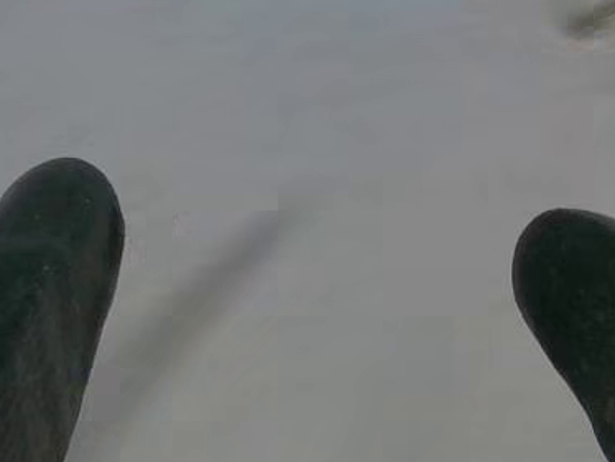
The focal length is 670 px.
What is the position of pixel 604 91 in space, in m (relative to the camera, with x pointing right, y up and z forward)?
(0.134, 0.064, 0.303)

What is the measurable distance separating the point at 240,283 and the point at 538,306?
224 millimetres

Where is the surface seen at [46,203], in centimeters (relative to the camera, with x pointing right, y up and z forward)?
(-3.3, 0.4, 8.3)

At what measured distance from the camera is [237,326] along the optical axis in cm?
33.2

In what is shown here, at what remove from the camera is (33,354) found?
66mm

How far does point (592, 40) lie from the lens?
282 millimetres

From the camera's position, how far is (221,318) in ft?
1.07

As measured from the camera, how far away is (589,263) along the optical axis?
0.09 meters

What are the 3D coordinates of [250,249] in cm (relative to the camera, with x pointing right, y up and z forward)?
(-2.6, -0.8, 30.2)

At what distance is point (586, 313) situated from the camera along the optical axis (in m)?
0.09

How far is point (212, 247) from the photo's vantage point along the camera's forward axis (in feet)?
0.97

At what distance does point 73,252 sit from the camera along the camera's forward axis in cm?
7.7

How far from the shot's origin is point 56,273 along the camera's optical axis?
71mm

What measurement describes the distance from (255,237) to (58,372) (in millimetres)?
224
